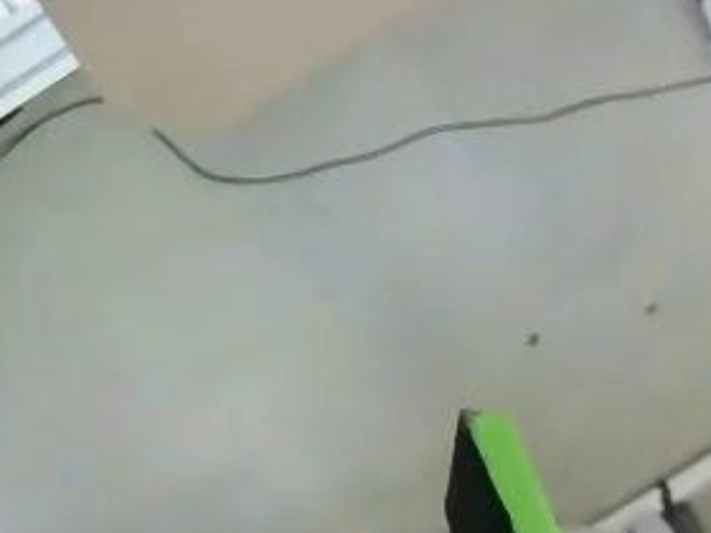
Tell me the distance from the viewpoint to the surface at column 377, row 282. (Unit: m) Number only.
1.59
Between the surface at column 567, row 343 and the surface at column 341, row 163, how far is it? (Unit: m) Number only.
0.56
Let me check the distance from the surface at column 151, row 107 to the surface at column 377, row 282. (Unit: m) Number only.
1.09
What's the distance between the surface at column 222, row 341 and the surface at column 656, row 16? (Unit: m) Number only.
0.95
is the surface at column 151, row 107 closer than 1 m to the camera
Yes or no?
Yes
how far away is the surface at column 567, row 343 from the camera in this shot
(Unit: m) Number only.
1.71
